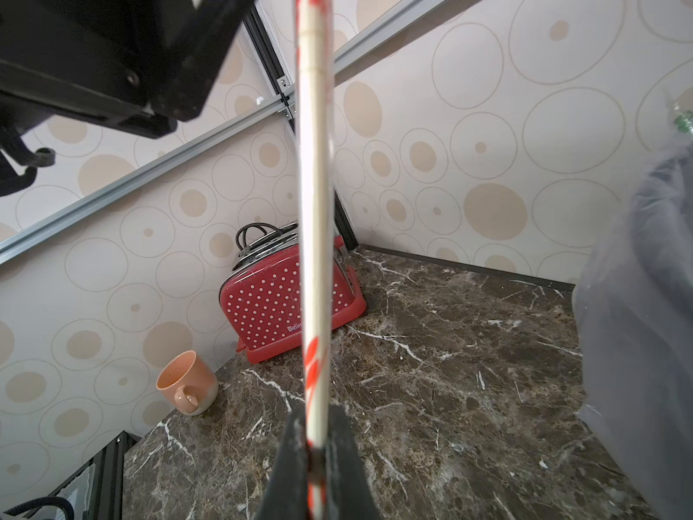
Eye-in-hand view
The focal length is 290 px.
From where the picture was taken, the spot at pixel [365, 291] is about 66.8 centimeters away.
The range from the camera to the spot at pixel [19, 125] is 10.4 centimeters.
The vector from the spot at pixel [365, 291] to the spot at pixel [29, 317] has a length of 66.8 centimeters.
The spot at pixel [596, 236] appears at a camera distance of 45.1 centimeters.
Comparing how far the spot at pixel [544, 190] and the spot at pixel [418, 214] are from the camera, the farther is the spot at pixel [418, 214].
